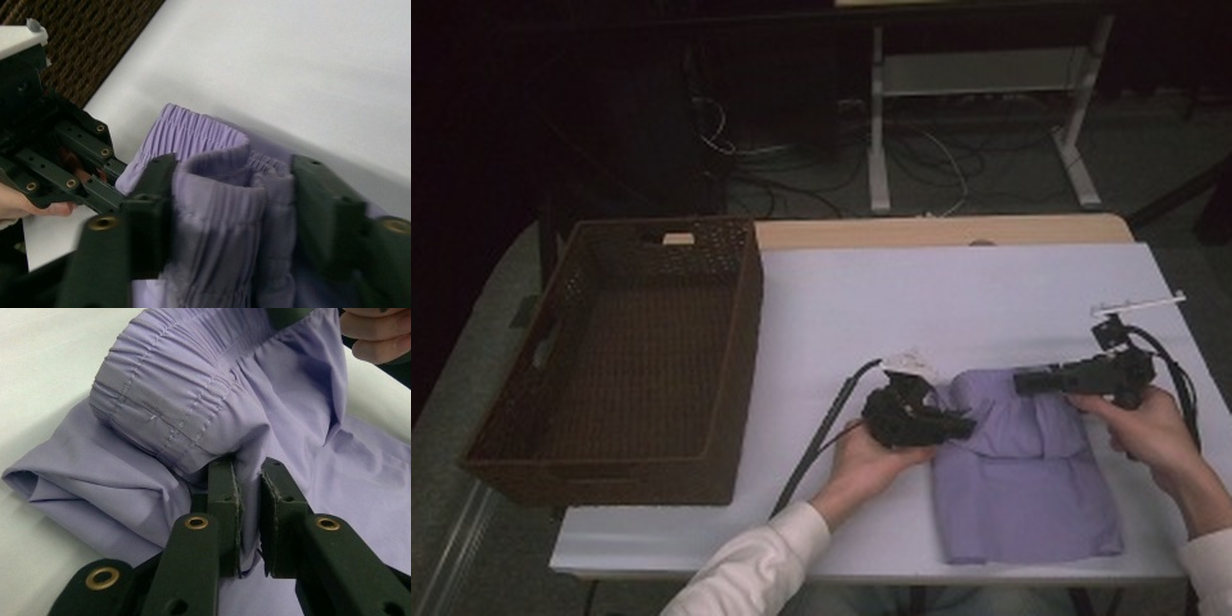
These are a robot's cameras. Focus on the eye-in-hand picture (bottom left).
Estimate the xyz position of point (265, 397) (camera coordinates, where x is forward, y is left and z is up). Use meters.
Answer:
(0.136, -0.030, 0.032)

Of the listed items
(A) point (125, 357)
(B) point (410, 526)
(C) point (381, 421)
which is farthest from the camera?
(C) point (381, 421)

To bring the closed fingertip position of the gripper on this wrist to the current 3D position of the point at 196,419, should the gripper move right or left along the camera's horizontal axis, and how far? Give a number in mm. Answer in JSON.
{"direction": "left", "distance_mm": 19}

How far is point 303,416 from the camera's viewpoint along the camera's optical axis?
155 millimetres

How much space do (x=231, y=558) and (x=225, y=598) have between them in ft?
0.12

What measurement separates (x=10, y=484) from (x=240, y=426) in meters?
0.09

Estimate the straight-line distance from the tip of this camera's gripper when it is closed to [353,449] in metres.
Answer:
0.13

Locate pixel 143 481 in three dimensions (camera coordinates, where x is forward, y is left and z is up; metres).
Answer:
(0.089, 0.020, -0.006)

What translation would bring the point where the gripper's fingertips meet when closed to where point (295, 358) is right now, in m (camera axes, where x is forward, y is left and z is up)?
(0.035, -0.033, 0.062)

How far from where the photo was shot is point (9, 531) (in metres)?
0.10

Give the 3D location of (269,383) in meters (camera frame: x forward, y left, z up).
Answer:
(0.140, -0.033, 0.040)

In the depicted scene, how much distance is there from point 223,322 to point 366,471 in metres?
0.15

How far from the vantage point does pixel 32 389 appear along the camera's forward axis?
0.14 metres

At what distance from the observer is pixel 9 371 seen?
0.14 metres

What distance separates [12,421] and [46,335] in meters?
0.07

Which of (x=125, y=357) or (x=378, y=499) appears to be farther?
(x=378, y=499)

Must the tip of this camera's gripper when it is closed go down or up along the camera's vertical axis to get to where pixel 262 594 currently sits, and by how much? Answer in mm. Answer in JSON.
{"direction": "down", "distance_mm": 51}

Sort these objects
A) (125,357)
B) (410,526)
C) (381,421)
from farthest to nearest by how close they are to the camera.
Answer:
(381,421)
(410,526)
(125,357)

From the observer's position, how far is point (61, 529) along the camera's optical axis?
0.338 feet

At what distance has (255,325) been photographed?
0.12m

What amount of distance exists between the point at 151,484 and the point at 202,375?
0.04 meters

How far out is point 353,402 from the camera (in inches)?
10.40

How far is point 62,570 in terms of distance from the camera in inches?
3.84

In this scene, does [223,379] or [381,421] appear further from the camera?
[381,421]

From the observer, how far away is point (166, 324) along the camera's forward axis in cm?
9.1

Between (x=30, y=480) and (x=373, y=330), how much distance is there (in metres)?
0.20
